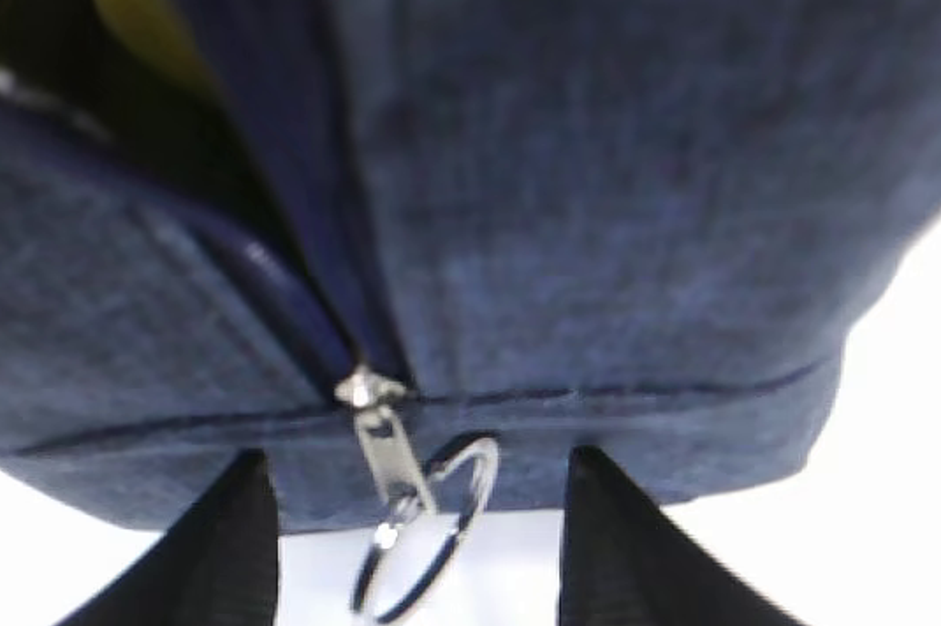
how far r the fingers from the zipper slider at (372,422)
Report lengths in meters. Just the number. 0.032
